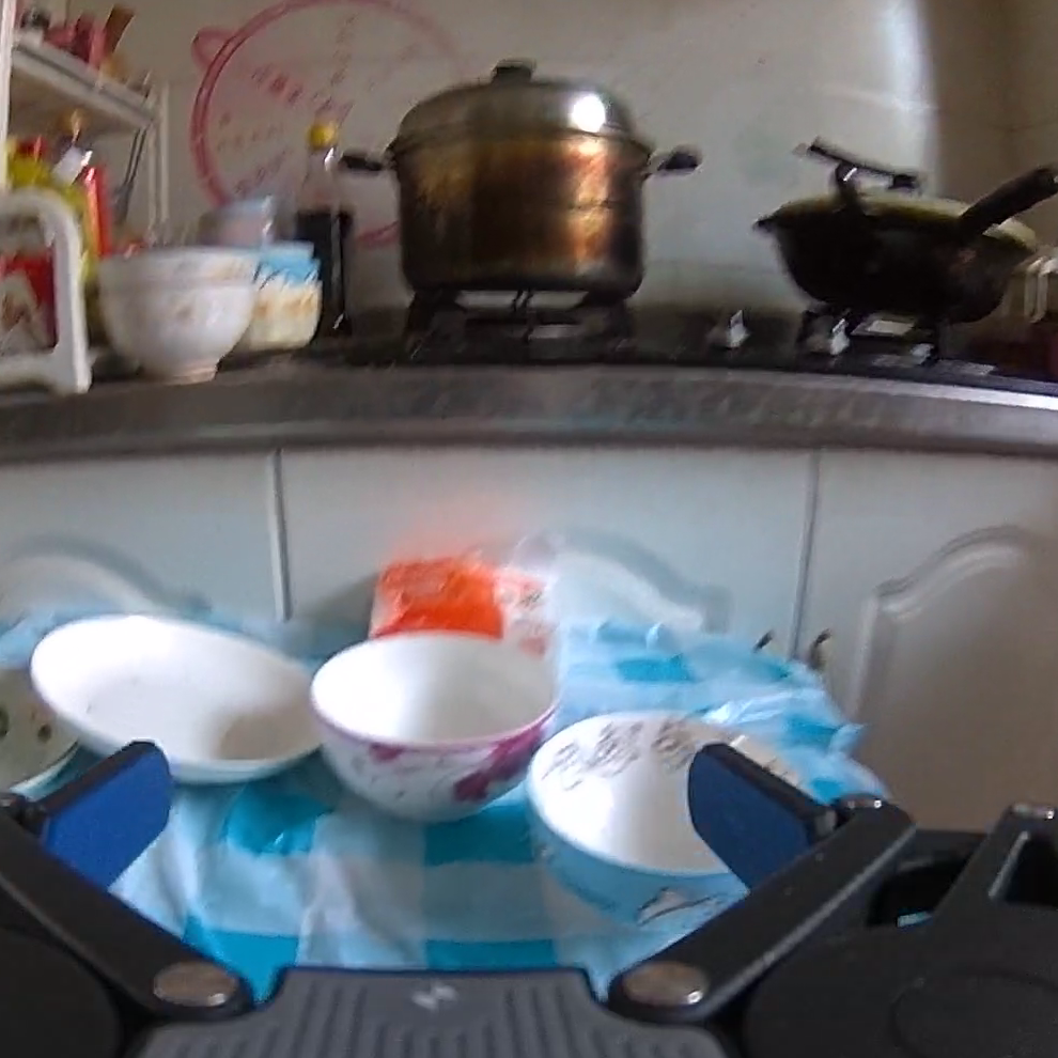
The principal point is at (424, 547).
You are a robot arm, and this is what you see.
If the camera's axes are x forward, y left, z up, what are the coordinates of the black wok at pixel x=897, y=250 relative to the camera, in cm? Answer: [59.3, -41.9, 28.2]
